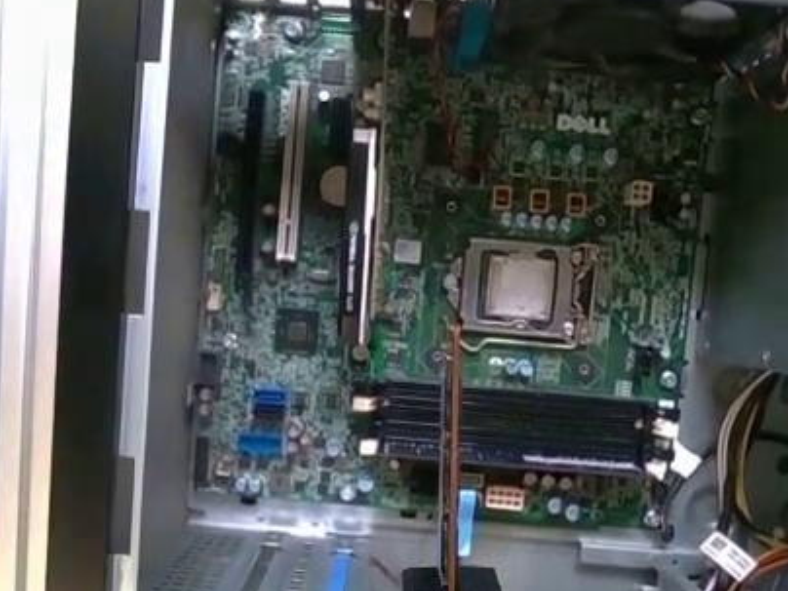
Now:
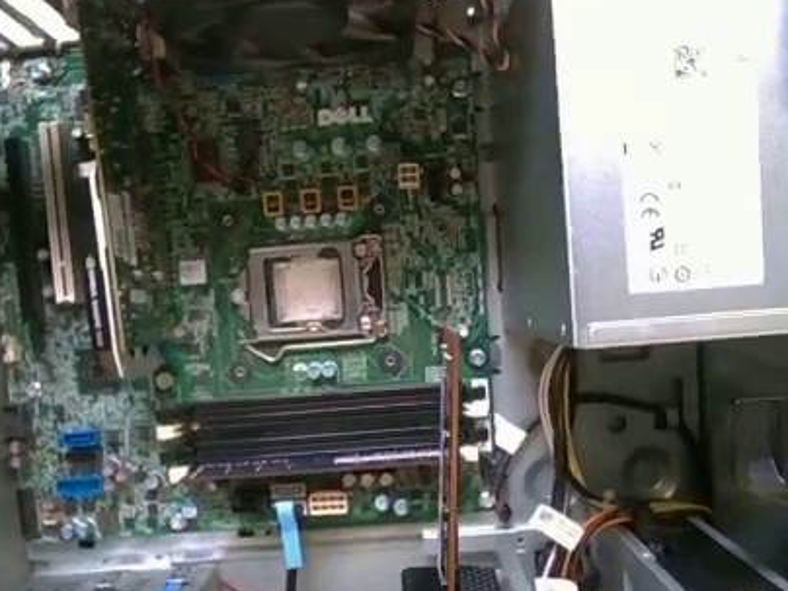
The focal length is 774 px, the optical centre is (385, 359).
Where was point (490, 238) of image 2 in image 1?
[698, 266]
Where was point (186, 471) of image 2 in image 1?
[376, 445]
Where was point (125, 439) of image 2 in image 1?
[311, 404]
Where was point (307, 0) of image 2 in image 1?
[659, 13]
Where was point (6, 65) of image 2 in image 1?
[260, 17]
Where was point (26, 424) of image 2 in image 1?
[217, 373]
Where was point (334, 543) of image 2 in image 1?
[497, 538]
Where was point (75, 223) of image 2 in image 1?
[306, 184]
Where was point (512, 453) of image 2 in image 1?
[685, 477]
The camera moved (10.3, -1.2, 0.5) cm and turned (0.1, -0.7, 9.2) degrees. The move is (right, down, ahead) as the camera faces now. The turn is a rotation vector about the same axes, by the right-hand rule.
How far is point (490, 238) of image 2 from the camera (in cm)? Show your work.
Same point in image 1: (698, 266)
Lens distortion: small
With the camera's turn undone = (698, 266) rotated by (-0.1, 0.7, -9.2) degrees = (690, 217)
Parallax in x = 690 - 490 = 200 px
Pixels from centre = 690 - 385 = 305 px
Depth = (focal length · move right - pixels from centre · move ahead) / parallax = (774 · 10.3 - 305 · 0.5) / 200 = (7972.2 - 152.5) / 200 = 7819.7 / 200 = 39.1 cm
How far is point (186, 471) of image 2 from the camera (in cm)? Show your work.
Same point in image 1: (376, 445)
Lens distortion: small
With the camera's turn undone = (376, 445) rotated by (-0.1, 0.7, -9.2) degrees = (399, 446)
Parallax in x = 399 - 186 = 213 px
Pixels from centre = 399 - 385 = 14 px
Depth = (focal length · move right - pixels from centre · move ahead) / parallax = (774 · 10.3 - 14 · 0.5) / 213 = (7972.2 - 7) / 213 = 7965.2 / 213 = 37.4 cm
